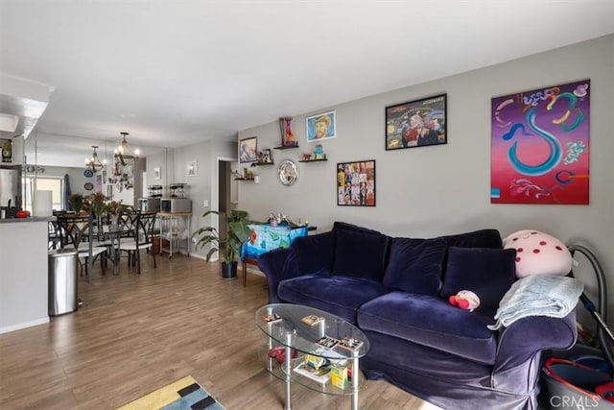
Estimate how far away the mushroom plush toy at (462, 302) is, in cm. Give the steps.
Endpoints: (449, 296), (480, 304)
Real span ~ 22.1 cm
Span in pixels = sqrt((480 - 449)**2 + (304 - 296)**2) = 32 px
Focal length ~ 290 px
Distance from the camera = focal length * real span / span in pixels = 290 * 22.1 / 32 = 200.3 cm
